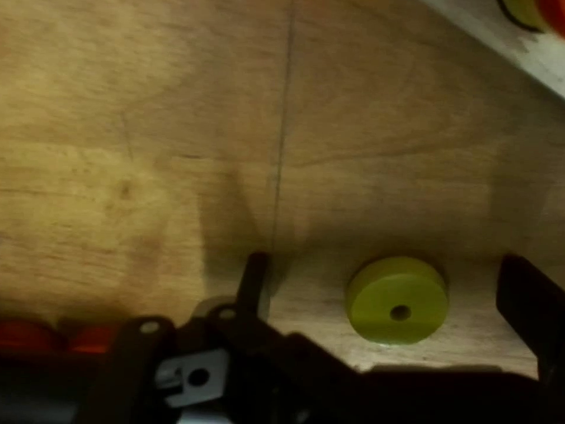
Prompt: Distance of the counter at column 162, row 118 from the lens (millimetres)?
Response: 132 millimetres.

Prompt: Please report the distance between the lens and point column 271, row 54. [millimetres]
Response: 122 millimetres.

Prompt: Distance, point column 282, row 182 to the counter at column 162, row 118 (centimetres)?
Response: 4.1 centimetres.

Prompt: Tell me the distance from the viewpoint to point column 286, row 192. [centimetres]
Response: 14.3 centimetres.

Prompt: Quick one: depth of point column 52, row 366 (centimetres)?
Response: 15.8 centimetres.

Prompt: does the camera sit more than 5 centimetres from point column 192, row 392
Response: Yes.

